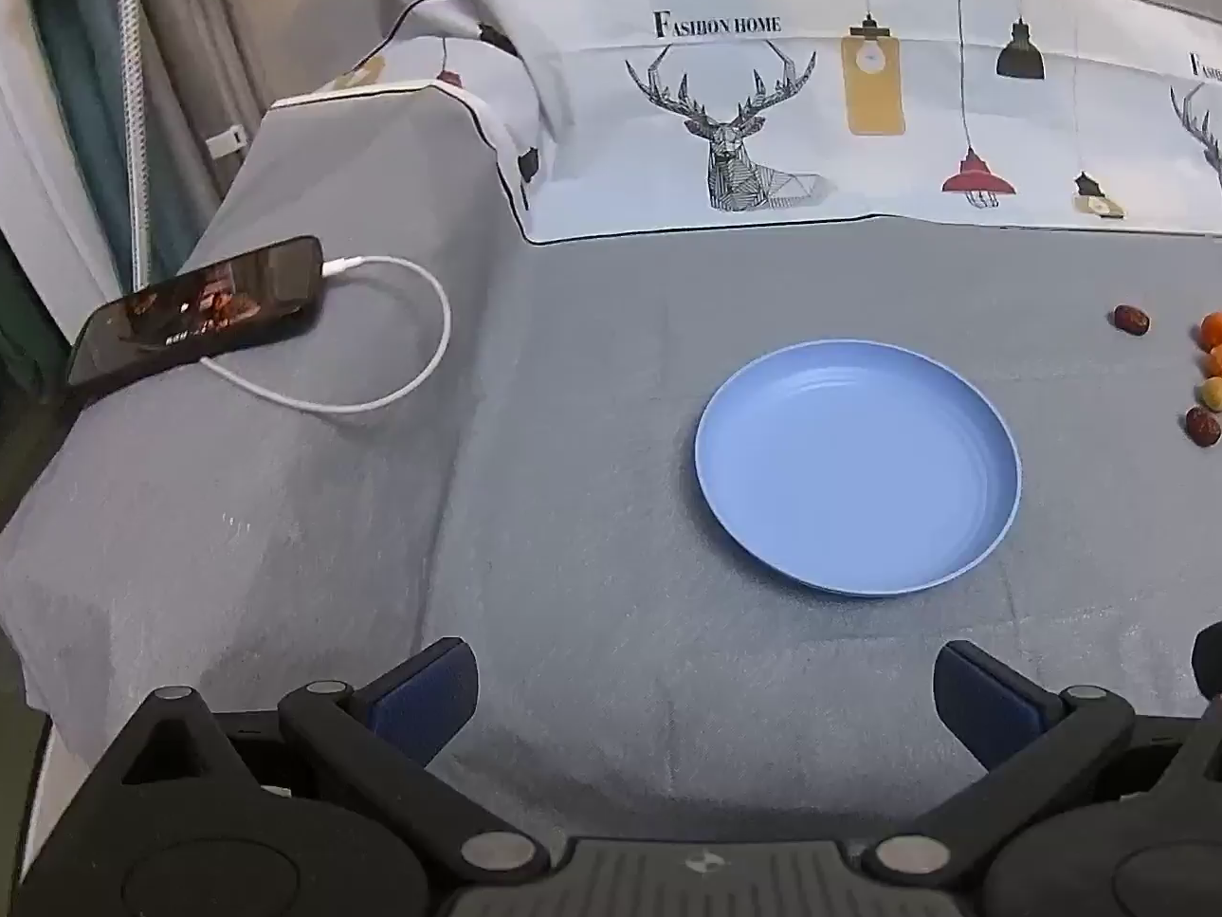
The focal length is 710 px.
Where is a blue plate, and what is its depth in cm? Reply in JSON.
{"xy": [854, 465], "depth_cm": 43.1}
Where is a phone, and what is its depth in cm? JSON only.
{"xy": [264, 294], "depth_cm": 30.2}
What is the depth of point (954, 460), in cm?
42.5
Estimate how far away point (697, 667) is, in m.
0.36
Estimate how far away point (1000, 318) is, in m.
0.52
